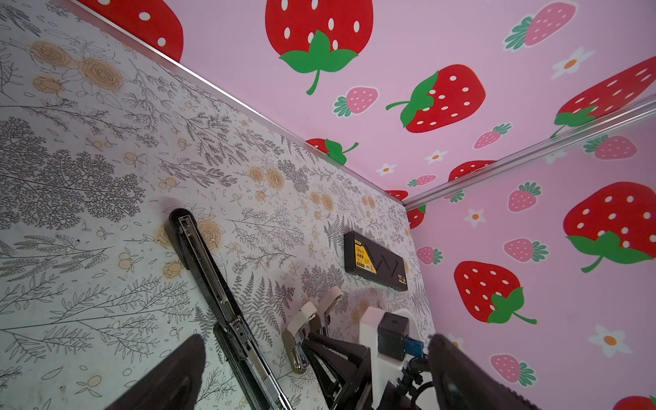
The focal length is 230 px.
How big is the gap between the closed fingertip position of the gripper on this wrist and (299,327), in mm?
251

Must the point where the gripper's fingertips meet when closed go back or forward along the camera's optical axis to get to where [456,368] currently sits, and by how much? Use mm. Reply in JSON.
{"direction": "back", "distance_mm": 19}

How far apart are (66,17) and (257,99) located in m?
0.259

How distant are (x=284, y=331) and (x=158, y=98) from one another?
36.3 cm

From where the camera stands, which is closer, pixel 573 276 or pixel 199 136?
pixel 199 136

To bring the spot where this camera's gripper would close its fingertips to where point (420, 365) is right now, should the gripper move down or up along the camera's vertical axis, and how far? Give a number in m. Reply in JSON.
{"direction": "down", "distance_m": 0.090}

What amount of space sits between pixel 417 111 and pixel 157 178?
0.535 m

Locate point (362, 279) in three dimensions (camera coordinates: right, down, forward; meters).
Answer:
(0.103, 0.143, 0.539)

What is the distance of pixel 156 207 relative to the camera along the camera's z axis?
0.919 feet

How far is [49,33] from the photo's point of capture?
0.849 ft

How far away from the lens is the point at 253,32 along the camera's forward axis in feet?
1.185

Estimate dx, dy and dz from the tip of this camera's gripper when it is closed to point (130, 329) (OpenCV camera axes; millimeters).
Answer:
(-189, 56, 135)

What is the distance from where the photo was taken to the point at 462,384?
73mm

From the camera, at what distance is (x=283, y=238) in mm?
408

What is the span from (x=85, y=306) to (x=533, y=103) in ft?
2.860

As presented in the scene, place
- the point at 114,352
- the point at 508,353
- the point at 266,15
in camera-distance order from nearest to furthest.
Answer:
the point at 114,352
the point at 266,15
the point at 508,353

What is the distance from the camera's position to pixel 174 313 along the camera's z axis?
0.852ft

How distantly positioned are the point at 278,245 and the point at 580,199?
2.683ft

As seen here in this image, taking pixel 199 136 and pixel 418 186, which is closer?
pixel 199 136

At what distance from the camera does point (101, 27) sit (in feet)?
0.995

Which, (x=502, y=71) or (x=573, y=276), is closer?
(x=502, y=71)

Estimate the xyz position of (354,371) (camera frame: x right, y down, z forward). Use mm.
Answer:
(42, 172, 270)

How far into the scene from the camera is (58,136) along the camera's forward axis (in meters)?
0.237

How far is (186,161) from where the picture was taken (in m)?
0.326

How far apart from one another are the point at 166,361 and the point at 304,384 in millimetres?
335

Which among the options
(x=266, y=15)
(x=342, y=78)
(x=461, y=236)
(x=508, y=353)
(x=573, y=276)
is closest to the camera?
(x=266, y=15)

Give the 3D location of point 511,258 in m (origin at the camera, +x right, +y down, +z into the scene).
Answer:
(0.586, 0.122, 0.695)
